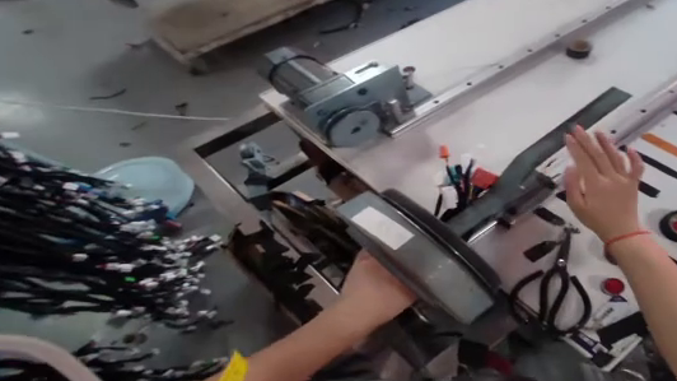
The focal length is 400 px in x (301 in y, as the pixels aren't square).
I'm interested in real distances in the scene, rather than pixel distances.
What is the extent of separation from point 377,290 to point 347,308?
0.133 ft

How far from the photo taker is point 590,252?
0.485 meters

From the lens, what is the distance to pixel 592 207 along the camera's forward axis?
1.265ft

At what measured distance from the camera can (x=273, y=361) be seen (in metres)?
0.374

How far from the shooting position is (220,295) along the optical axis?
1.684 metres

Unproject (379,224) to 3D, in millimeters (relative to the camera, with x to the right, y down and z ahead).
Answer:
(43, 44, 403)

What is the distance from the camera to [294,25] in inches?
100.44

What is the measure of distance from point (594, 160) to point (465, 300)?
0.794 feet

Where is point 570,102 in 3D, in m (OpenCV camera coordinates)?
(0.405, -0.208, 0.628)

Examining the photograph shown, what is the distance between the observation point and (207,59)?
2.696m

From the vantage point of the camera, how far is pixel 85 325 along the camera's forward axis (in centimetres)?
181.2

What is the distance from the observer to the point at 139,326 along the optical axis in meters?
1.769

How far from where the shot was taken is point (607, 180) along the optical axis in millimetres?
379

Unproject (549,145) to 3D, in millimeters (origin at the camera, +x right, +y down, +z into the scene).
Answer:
(236, -68, 410)
